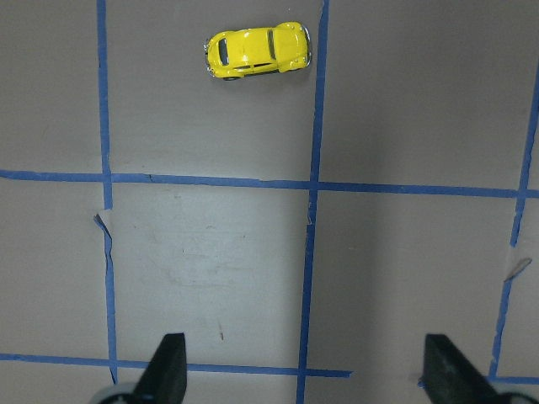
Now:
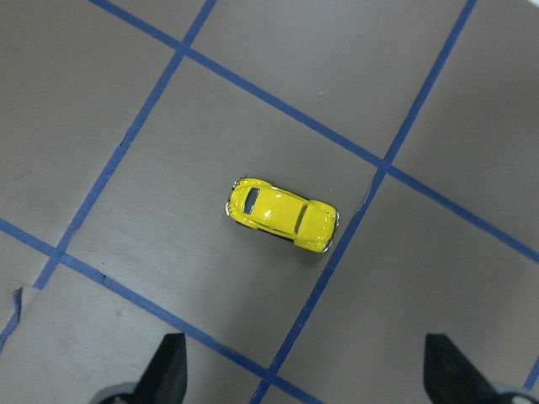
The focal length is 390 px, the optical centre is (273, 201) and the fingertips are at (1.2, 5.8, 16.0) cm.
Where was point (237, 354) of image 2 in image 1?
[281, 181]
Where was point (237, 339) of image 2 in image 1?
[275, 170]
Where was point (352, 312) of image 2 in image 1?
[356, 102]
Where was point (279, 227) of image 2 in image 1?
[258, 61]
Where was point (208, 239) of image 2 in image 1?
[210, 106]
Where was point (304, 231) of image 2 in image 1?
[281, 54]
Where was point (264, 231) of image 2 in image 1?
[250, 74]
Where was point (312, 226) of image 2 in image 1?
[286, 46]
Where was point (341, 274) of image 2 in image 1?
[332, 78]
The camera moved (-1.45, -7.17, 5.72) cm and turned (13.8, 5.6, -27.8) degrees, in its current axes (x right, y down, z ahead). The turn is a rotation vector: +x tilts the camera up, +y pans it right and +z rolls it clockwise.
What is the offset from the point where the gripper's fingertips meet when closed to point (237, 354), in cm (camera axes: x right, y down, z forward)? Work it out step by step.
In image 1: (281, 181)
Lens distortion: small
With the camera's turn undone = (281, 181) rotated by (-13.8, -5.6, 27.8) degrees = (230, 269)
Shift in y = 269 − 354 = -85 px
Pixels from centre = 269 − 201 = 68 px
Depth = (focal length × move down − pixels from centre × move ahead) ÷ shift = (390 × (-7.17) − 68 × 5.72) ÷ (-85) = (-2796.3 − 388.96) ÷ (-85) = -3185.26 ÷ (-85) = 37.5 cm
Right of the camera = (x − centre x) × depth ÷ focal length = (237 − 273) × 37.5 ÷ 390 = -3.5 cm
Down from the camera = (y − centre y) × depth ÷ focal length = (354 − 201) × 37.5 ÷ 390 = 14.7 cm
From the fingertips = (right, down, depth) − fingertips = (-3.5, 14.7, 37.5) − (1.2, 5.8, 16.0) = (-4.7, 8.9, 21.5) cm
Between the fingers? no
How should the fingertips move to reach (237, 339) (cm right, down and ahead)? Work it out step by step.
In image 1: (275, 170)
Lens distortion: small
With the camera's turn undone = (275, 170) rotated by (-13.8, -5.6, 27.8) degrees = (230, 256)
Shift in y = 256 − 339 = -83 px
Pixels from centre = 256 − 201 = 55 px
Depth = (focal length × move down − pixels from centre × move ahead) ÷ shift = (390 × (-7.17) − 55 × 5.72) ÷ (-83) = (-2796.3 − 314.6) ÷ (-83) = -3110.9 ÷ (-83) = 37.5 cm
Right of the camera = (x − centre x) × depth ÷ focal length = (237 − 273) × 37.5 ÷ 390 = -3.5 cm
Down from the camera = (y − centre y) × depth ÷ focal length = (339 − 201) × 37.5 ÷ 390 = 13.3 cm
From the fingertips = (right, down, depth) − fingertips = (-3.5, 13.3, 37.5) − (1.2, 5.8, 16.0) = (-4.7, 7.5, 21.5) cm
Between the fingers? no
